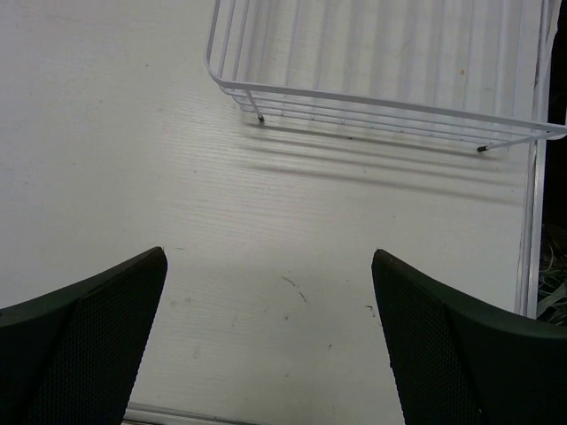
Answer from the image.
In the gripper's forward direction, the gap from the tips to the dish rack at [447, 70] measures 11 in.
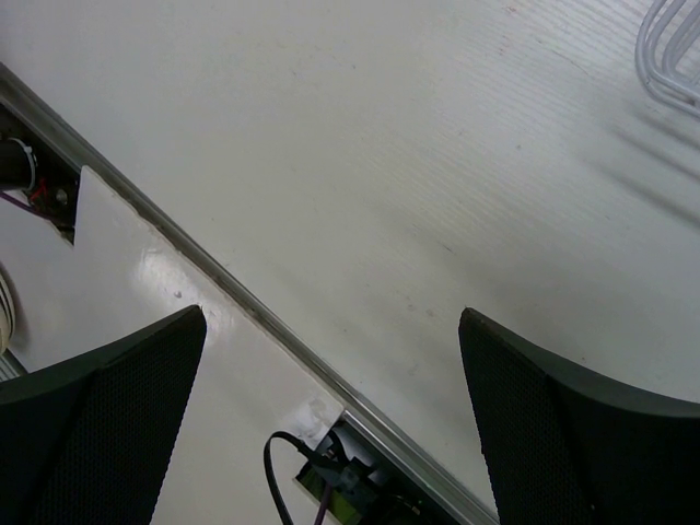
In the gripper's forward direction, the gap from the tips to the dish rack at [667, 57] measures 5 in.
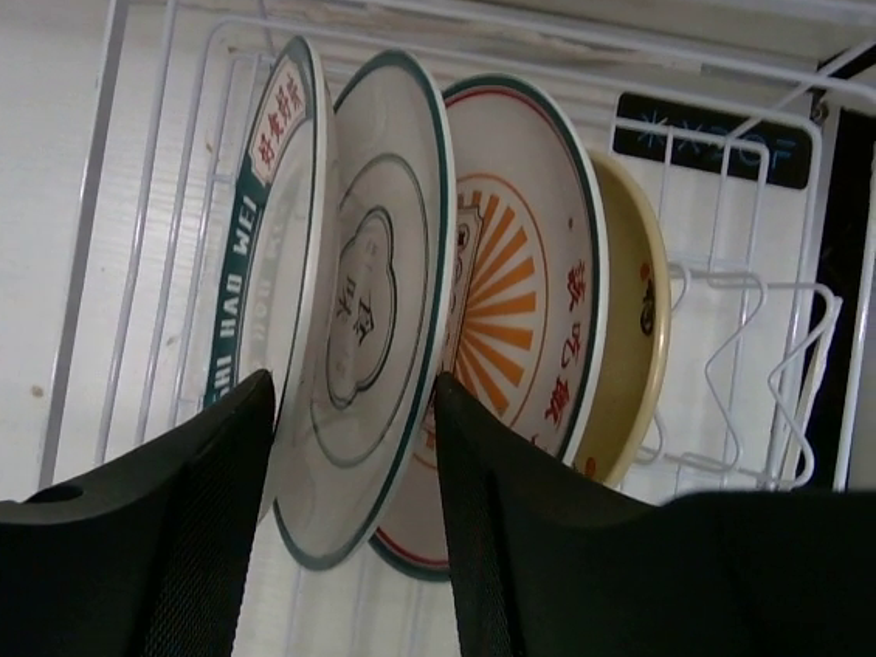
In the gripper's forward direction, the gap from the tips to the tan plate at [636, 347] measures 1 in.
